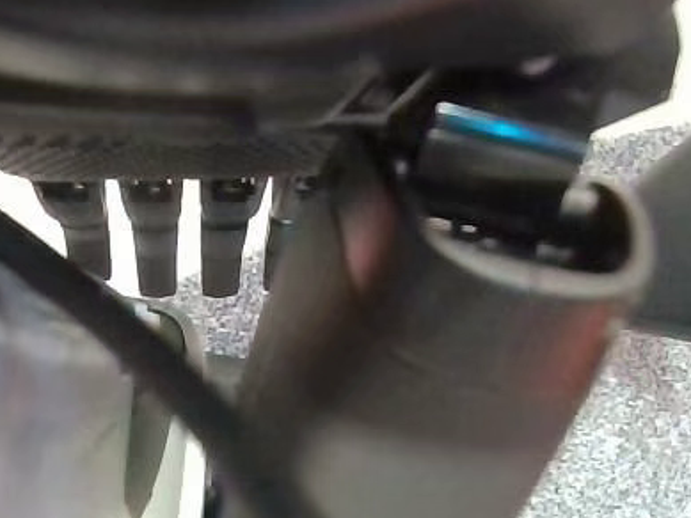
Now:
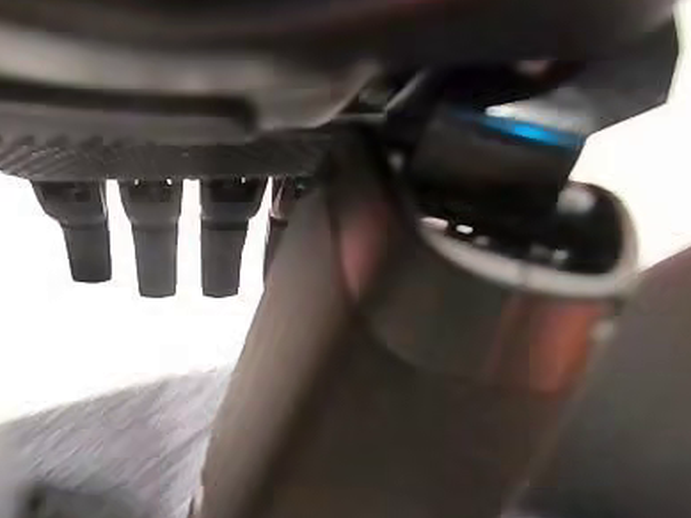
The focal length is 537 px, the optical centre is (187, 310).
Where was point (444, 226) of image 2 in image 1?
on the gripper
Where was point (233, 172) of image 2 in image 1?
on the gripper
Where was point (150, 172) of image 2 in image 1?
on the gripper
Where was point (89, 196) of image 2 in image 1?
on the gripper
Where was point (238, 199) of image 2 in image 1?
on the gripper
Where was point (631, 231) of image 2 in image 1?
on the gripper
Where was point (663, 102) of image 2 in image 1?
on the gripper
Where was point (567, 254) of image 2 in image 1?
on the gripper
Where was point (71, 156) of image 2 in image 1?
on the gripper
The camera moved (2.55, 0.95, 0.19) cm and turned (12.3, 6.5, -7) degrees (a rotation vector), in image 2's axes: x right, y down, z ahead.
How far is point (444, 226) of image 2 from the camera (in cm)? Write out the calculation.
In image 1: it moves with the camera, so can't triangulate
Estimated depth ~ 5.3 cm
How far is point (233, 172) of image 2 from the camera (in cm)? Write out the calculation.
In image 1: it moves with the camera, so can't triangulate
Estimated depth ~ 9.0 cm
